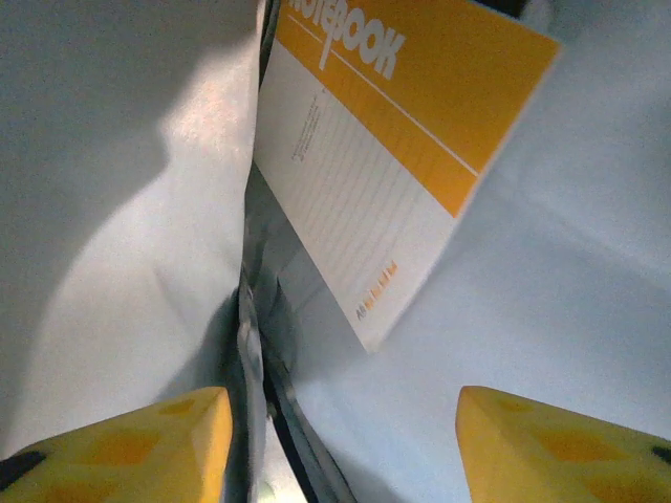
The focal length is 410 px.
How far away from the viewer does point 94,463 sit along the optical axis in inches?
2.46

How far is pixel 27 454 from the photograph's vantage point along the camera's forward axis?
63 millimetres

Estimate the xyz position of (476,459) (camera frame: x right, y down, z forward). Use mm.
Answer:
(28, 41, 82)

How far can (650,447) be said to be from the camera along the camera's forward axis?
0.205 feet

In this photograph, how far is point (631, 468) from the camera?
0.058 metres

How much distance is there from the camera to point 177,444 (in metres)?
0.066

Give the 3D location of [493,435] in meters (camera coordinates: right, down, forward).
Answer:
(0.028, 0.032, 0.073)

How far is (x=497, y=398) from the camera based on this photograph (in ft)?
0.266

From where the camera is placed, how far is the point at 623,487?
0.057m

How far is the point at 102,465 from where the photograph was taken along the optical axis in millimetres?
62
